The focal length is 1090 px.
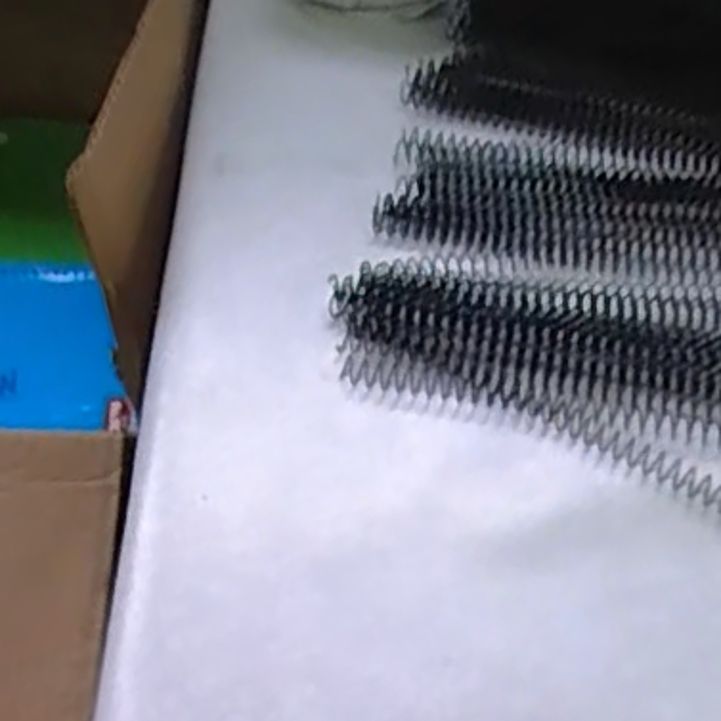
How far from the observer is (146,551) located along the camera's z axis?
400mm

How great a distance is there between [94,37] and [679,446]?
491 mm

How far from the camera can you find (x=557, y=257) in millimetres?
499

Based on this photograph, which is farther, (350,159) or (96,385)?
(96,385)

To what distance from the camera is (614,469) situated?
1.427 ft

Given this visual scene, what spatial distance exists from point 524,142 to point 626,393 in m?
0.16

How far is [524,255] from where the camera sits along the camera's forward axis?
1.638 feet

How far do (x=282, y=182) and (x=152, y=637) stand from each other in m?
0.23

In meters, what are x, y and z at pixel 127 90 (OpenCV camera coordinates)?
(-0.107, -0.123, 0.493)

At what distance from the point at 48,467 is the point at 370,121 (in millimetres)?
238

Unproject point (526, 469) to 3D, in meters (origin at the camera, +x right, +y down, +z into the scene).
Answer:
(0.066, 0.043, 0.433)

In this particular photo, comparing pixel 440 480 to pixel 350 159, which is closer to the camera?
pixel 440 480

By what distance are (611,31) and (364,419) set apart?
28.7 centimetres

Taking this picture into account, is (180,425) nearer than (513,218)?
Yes

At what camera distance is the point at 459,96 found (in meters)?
0.57

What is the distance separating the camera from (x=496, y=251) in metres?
0.50

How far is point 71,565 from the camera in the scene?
560 mm

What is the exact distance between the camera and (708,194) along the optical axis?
52.7 centimetres

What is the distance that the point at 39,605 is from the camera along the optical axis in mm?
564

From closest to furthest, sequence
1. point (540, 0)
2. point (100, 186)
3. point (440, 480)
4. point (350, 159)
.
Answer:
point (440, 480) < point (100, 186) < point (350, 159) < point (540, 0)

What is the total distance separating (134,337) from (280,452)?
0.13 meters

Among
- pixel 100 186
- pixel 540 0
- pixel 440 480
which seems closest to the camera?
pixel 440 480

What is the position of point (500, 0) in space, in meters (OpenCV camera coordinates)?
(0.079, -0.205, 0.602)
